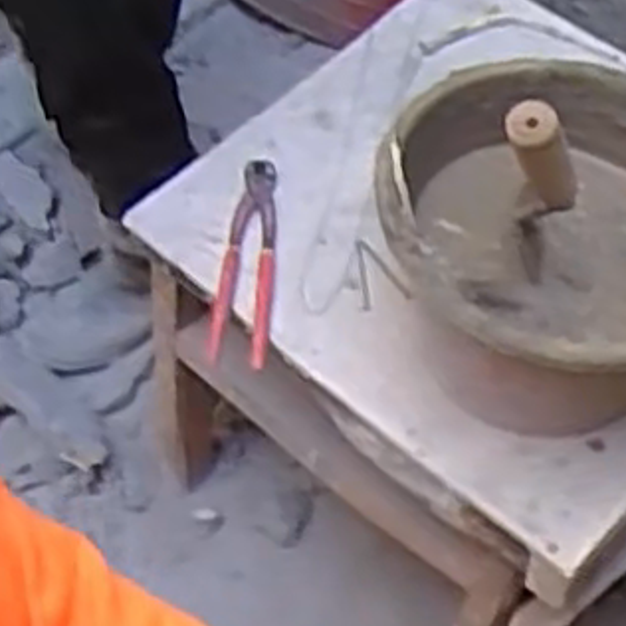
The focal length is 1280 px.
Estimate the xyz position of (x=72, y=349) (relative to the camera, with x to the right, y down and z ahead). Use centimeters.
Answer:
(-32.0, 4.9, 168.5)

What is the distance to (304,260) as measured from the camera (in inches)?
44.63

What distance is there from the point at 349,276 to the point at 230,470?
53.6 centimetres

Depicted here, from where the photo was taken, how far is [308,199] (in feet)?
3.810

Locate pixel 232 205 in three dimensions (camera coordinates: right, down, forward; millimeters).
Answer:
(-73, -98, 1153)

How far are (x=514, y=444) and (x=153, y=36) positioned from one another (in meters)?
0.487

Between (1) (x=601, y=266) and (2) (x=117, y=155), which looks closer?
(1) (x=601, y=266)

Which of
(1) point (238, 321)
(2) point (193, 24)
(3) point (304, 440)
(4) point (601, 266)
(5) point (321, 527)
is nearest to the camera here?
(4) point (601, 266)

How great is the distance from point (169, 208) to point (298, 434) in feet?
0.866

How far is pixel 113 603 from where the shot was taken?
0.448m

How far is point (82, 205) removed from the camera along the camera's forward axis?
1.797 m

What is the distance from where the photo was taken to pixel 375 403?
1.060 metres

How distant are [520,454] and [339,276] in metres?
0.223

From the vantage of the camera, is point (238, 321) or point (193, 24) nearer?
point (238, 321)

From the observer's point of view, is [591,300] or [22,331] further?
[22,331]

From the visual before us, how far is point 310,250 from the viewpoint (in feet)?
3.738

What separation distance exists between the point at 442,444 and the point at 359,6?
1.077m

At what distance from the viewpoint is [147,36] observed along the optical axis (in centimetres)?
116.2

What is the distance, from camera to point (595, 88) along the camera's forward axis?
1012mm

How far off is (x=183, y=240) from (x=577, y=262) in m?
0.349

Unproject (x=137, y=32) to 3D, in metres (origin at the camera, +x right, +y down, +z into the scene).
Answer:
(-0.162, -0.260, 1.162)

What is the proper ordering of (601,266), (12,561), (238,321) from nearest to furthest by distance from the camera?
1. (12,561)
2. (601,266)
3. (238,321)

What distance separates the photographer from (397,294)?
1.137m
